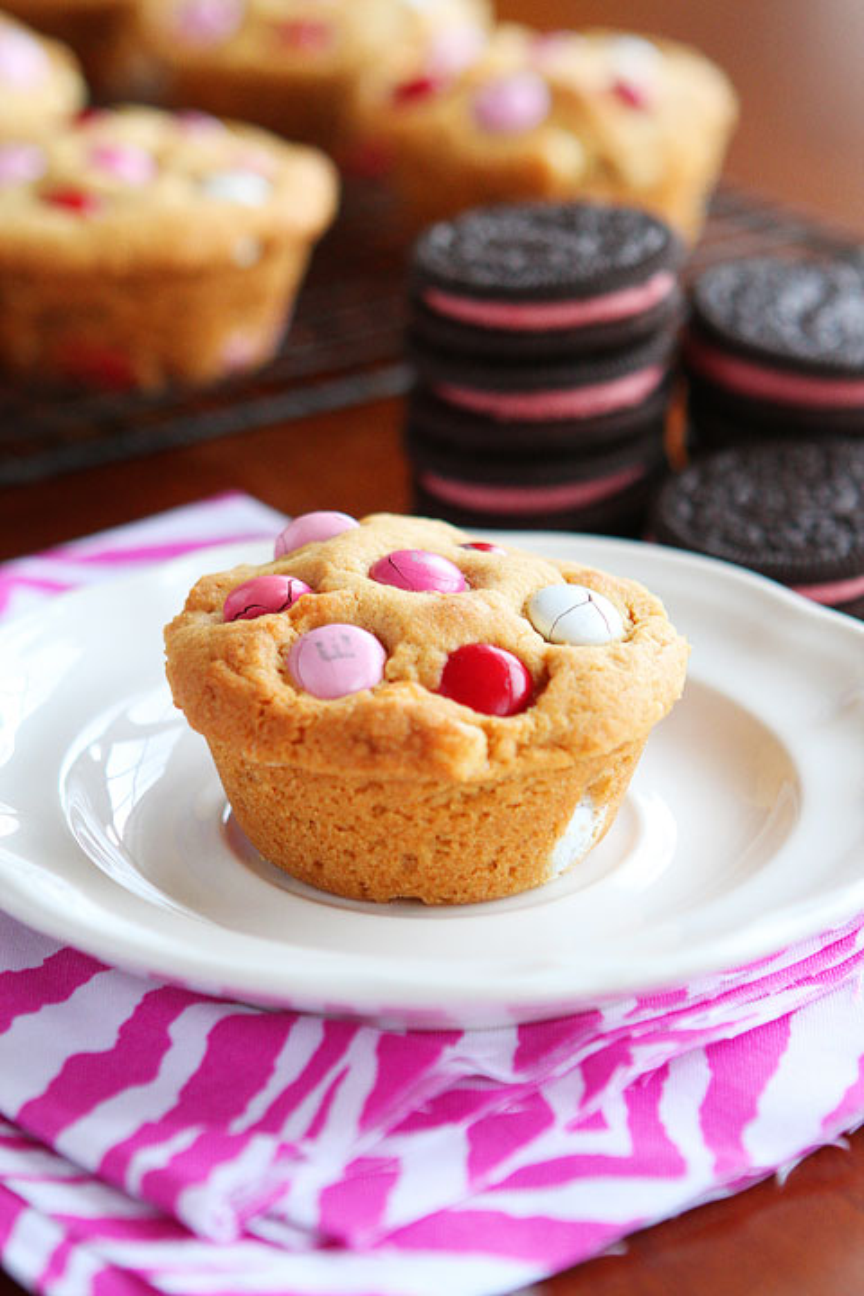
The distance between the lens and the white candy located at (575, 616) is 31.7 centimetres.
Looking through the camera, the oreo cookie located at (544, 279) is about 44.3 centimetres away.
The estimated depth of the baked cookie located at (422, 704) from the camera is 29.9 centimetres.
